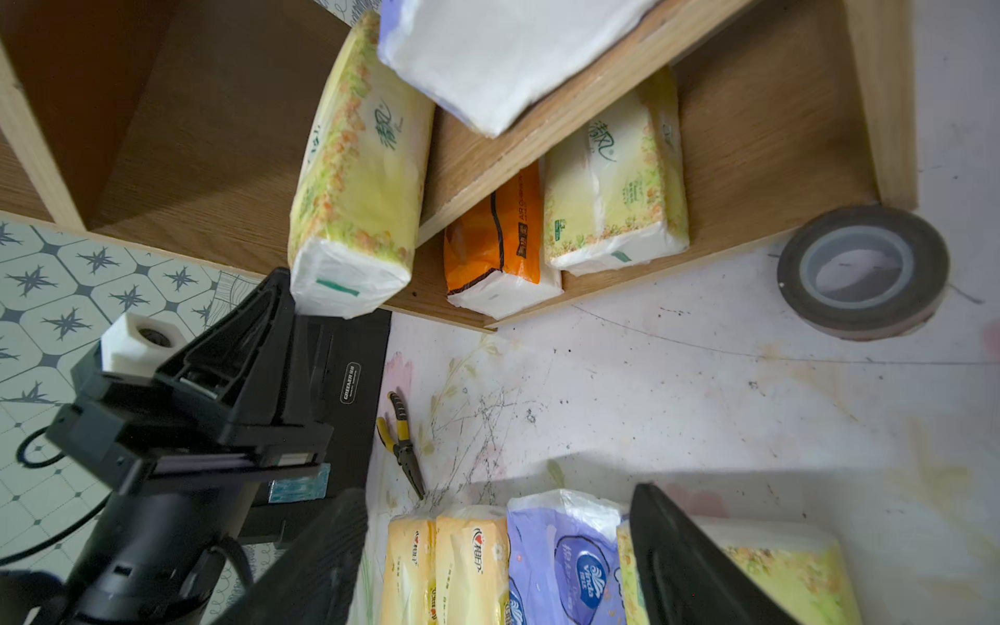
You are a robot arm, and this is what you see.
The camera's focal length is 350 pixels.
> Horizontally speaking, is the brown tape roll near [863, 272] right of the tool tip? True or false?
True.
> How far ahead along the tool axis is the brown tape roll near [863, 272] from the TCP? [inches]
4.2 in.
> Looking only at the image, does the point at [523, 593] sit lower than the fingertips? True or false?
True.
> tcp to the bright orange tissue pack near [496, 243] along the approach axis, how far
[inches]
8.4 in.
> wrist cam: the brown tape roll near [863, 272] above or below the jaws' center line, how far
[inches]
Up: 0.9 in.
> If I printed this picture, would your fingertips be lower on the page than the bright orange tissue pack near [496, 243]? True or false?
True.
